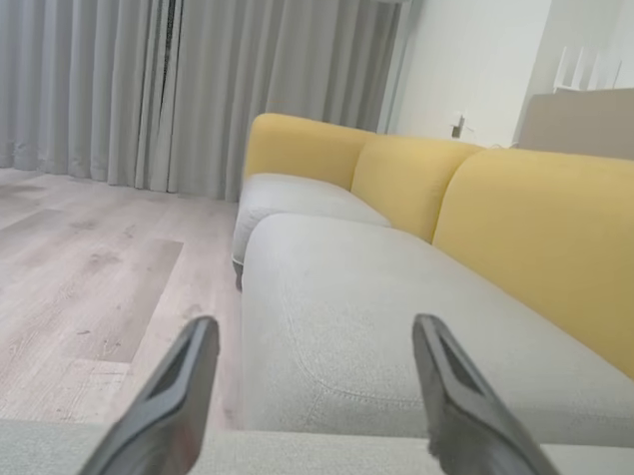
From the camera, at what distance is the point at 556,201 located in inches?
43.06

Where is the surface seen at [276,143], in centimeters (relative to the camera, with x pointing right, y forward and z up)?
(-22.8, 277.7, 51.7)

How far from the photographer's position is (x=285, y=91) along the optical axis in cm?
354.3

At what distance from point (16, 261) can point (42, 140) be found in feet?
6.537

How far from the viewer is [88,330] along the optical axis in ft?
4.158

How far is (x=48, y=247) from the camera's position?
6.128 feet

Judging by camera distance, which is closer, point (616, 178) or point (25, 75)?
point (616, 178)

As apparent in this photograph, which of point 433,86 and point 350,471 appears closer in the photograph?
point 350,471

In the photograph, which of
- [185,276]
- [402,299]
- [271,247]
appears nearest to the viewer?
[402,299]

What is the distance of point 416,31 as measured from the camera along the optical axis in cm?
316.4

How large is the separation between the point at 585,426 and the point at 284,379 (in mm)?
390

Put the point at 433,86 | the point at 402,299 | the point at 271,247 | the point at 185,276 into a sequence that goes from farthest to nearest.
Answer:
1. the point at 433,86
2. the point at 185,276
3. the point at 271,247
4. the point at 402,299

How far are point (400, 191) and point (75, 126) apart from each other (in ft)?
8.010

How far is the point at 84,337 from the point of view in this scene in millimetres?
1219

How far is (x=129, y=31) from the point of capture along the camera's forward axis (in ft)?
10.797

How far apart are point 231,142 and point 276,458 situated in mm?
3354

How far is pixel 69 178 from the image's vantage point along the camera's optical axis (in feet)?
11.081

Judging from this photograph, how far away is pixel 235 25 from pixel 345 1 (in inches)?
30.36

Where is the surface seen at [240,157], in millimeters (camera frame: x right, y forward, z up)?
(-553, 3582, 570)

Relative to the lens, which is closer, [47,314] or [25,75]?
[47,314]

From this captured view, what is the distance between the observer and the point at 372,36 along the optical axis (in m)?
3.573

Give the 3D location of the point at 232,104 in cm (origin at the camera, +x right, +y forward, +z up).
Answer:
(-59.1, 350.2, 91.8)

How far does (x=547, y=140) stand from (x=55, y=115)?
303.0 cm
